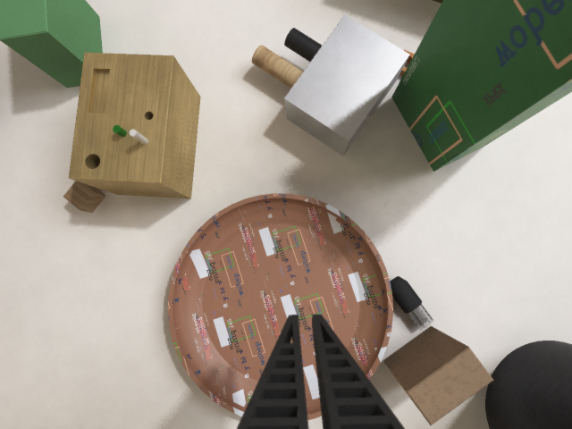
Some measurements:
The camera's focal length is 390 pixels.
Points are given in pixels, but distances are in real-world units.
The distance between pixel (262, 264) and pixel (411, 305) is 11.2 cm.
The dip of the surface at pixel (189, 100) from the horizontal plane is 90°.
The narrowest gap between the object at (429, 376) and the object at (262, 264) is 0.7 cm.
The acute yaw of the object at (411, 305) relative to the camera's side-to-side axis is 55°.
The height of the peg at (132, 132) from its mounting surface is 1.8 cm.
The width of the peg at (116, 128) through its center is 0.5 cm.
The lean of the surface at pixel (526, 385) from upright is 1°.
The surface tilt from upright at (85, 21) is 0°.
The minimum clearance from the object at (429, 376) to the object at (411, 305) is 0.5 cm.
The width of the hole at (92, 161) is 1.0 cm.
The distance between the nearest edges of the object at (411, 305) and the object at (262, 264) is 0.5 cm.
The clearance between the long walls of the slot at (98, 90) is 1.1 cm.
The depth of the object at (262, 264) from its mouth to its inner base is 1.5 cm.
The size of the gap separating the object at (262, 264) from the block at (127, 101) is 2.6 cm.
